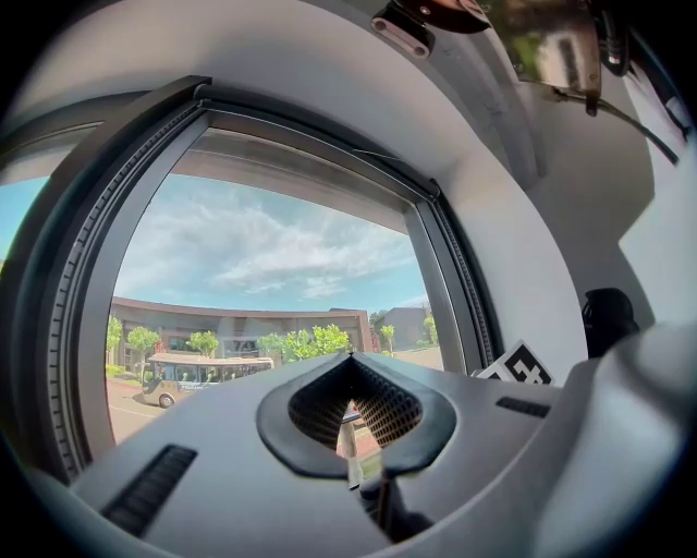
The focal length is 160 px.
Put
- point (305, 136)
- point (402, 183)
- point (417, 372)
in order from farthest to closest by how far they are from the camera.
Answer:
point (402, 183) → point (305, 136) → point (417, 372)

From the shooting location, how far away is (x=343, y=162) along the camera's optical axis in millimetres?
447

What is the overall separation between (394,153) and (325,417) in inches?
25.46

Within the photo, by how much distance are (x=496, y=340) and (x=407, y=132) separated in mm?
691

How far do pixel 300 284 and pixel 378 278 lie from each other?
0.257 metres

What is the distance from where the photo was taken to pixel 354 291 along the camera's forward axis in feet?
1.629

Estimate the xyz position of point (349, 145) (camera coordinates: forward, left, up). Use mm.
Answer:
(363, 1, 328)

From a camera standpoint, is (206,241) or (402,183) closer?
(206,241)

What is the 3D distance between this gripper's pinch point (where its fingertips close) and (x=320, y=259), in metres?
0.382

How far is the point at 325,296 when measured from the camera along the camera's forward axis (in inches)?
17.92

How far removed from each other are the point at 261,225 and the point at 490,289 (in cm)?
70.0

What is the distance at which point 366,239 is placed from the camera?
0.552 meters

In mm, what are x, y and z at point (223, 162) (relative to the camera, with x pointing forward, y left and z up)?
(327, 336, 294)

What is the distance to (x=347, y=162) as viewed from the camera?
444 mm

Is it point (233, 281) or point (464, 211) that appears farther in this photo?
point (464, 211)

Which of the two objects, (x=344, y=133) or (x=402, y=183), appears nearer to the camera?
(x=344, y=133)

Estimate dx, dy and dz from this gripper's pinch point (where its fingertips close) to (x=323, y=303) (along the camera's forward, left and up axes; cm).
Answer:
(34.2, 7.9, -3.4)

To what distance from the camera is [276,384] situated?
64mm

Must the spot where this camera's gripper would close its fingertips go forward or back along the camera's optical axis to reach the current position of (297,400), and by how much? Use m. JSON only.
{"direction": "back", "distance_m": 0.051}

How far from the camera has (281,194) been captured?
0.431m

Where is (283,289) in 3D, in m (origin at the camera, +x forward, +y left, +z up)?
(0.412, 0.172, -0.044)

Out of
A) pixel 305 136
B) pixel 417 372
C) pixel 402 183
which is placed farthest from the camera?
pixel 402 183

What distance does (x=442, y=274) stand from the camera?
515 millimetres

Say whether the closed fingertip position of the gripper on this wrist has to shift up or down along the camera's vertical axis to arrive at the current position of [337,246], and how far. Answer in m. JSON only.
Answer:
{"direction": "up", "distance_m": 0.133}

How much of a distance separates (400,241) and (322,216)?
12.35 inches

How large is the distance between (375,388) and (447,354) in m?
0.577

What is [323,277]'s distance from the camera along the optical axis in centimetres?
46.5
